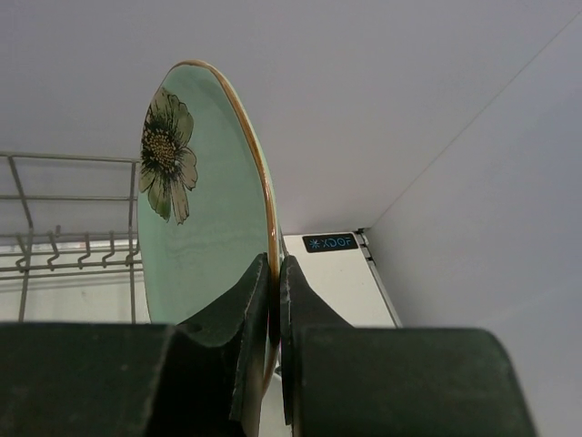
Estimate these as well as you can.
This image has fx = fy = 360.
The offset in depth of the spot at pixel x=268, y=80 relative to the mint-green round plate located at x=200, y=209 is 5.9 inches.
The distance from the camera to the spot at pixel x=263, y=262 is 5.1 inches.
The estimated depth of the spot at pixel x=291, y=274 from the camera is 4.6 inches.
Of the spot at pixel x=298, y=238 and the spot at pixel x=5, y=136, the lower depth value goes to the spot at pixel x=5, y=136.
